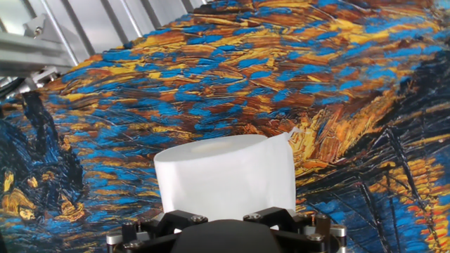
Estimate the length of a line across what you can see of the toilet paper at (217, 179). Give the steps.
Physical size ≈ 12.5 cm
Endpoints: (159, 188), (293, 169)
Apparent size = √((293 − 159)² + (188 − 169)²) = 135 px
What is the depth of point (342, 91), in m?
0.34
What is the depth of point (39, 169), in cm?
37.2
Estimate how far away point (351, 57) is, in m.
0.34
